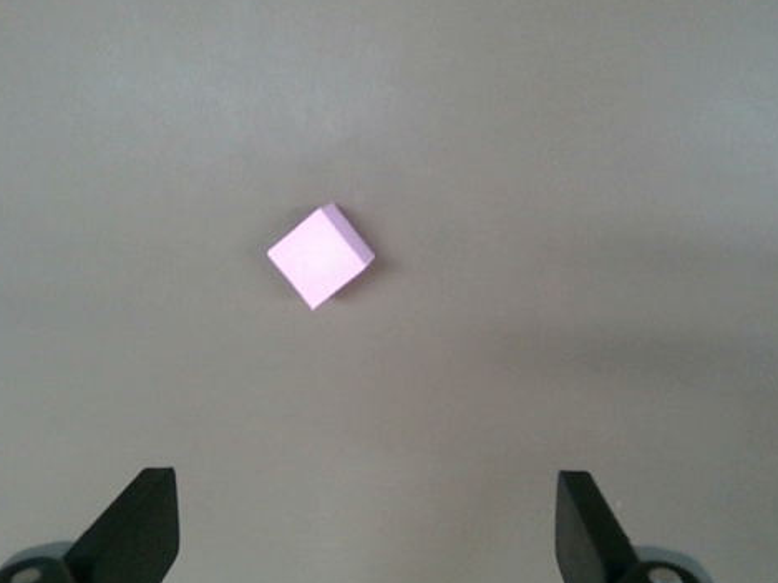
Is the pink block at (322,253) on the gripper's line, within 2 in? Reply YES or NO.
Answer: NO
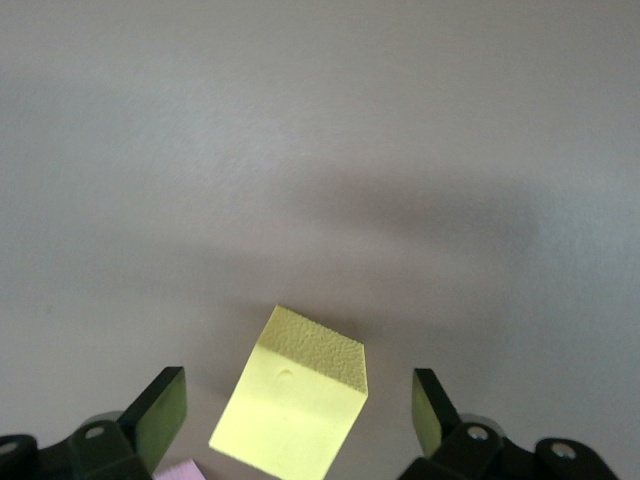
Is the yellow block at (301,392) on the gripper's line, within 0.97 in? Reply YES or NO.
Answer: YES
